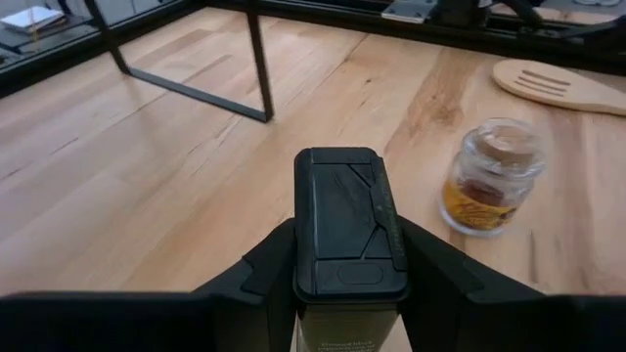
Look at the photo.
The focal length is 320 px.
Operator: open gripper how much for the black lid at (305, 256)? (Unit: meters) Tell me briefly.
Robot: About 0.029 meters across.
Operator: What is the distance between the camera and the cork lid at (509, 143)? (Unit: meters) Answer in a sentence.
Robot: That's 0.152 meters.
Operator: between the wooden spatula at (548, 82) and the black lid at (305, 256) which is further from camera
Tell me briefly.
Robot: Probably the wooden spatula.
